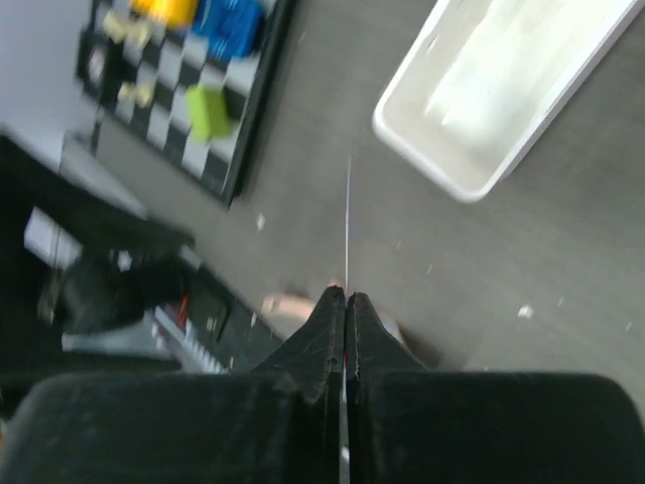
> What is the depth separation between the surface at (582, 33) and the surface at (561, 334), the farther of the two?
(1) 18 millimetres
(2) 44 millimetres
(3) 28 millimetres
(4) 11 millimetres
2
